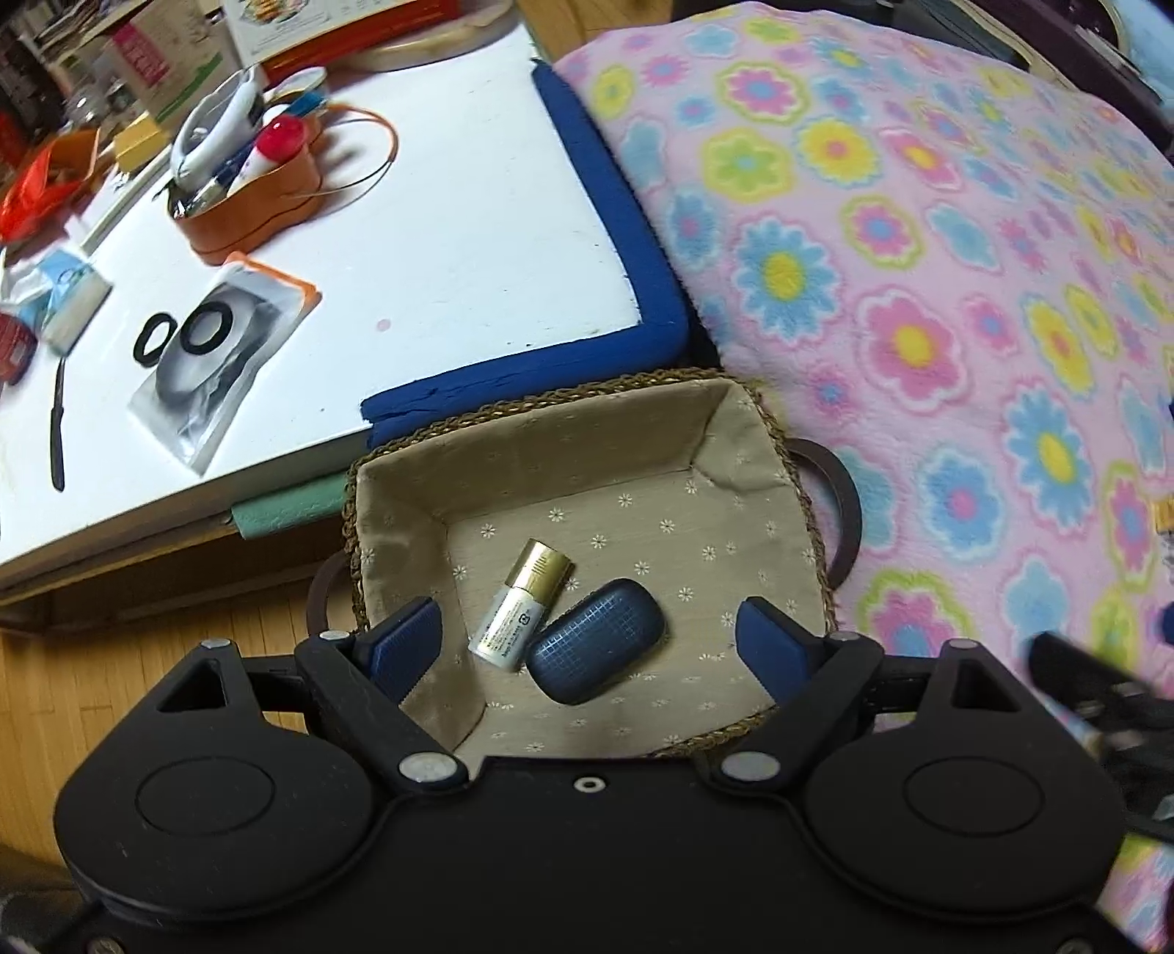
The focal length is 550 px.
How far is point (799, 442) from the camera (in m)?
0.270
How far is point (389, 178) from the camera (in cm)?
39.1
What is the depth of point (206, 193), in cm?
31.6
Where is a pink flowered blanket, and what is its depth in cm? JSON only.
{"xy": [915, 236], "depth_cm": 25.4}
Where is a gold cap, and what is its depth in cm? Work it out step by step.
Position in the image: (540, 571)
Opposite edges: (517, 560), (560, 583)
Apparent size = sqrt((560 - 517)^2 + (583 - 560)^2) = 49 px
Real size ≈ 3.0 cm
Distance from the camera = focal length * real size / apparent size = 550 * 3.0 / 49 = 33.7 cm
